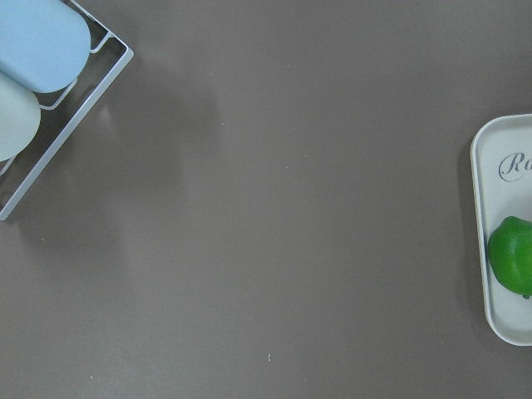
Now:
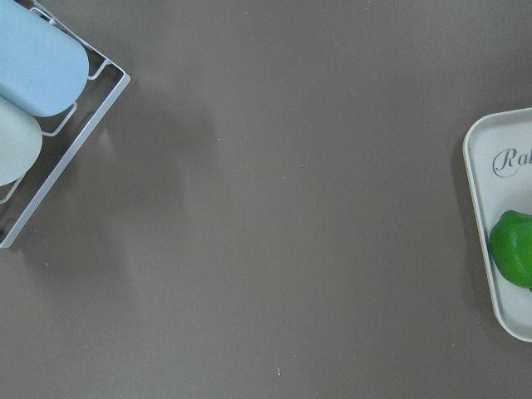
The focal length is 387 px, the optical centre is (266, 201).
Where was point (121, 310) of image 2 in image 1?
[117, 289]
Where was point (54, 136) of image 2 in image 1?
[53, 109]
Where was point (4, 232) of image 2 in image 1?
[0, 204]
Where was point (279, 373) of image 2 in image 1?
[270, 360]
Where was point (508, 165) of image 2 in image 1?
[514, 169]
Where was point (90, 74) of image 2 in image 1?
[91, 47]
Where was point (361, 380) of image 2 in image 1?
[349, 371]
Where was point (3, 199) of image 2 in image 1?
[0, 171]
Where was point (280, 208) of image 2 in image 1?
[281, 198]
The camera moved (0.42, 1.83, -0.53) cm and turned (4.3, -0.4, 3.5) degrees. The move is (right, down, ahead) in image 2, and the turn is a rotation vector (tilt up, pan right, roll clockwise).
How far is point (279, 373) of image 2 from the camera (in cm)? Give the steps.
In image 1: (270, 360)
Lens distortion: small
With the camera's turn undone = (270, 360) rotated by (-4.3, 0.4, -3.5) degrees = (284, 394)
Shift in y = 394 - 373 = 21 px
Pixels from centre = 394 - 201 = 193 px
Depth = (focal length × move down - pixels from centre × move ahead) / shift = (387 × 1.83 - 193 × (-0.53)) / 21 = (708.21 - (-102.29)) / 21 = 810.5 / 21 = 38.6 cm
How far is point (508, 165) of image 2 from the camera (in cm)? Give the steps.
In image 1: (514, 169)
Lens distortion: small
With the camera's turn undone = (514, 169) rotated by (-4.3, 0.4, -3.5) degrees = (515, 183)
Shift in y = 183 - 165 = 18 px
Pixels from centre = 183 - 201 = -18 px
Depth = (focal length × move down - pixels from centre × move ahead) / shift = (387 × 1.83 - (-18) × (-0.53)) / 18 = (708.21 - 9.54) / 18 = 698.67 / 18 = 38.8 cm
